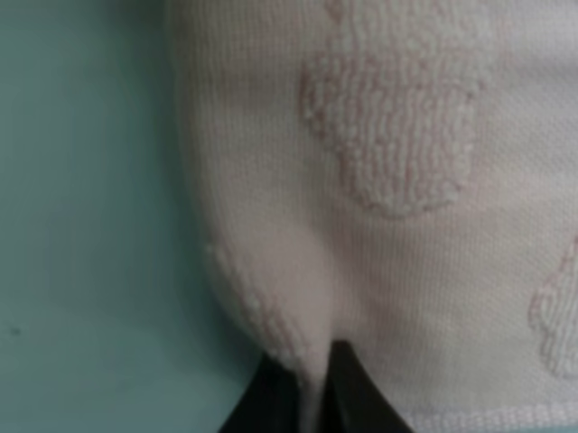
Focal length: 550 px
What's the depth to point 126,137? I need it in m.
0.110 meters
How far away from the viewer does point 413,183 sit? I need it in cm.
10.9 centimeters
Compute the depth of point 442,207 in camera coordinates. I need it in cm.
11.1 centimeters
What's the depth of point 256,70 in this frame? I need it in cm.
10.2 centimeters
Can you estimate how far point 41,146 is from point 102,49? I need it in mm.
23 millimeters
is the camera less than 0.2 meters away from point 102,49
yep
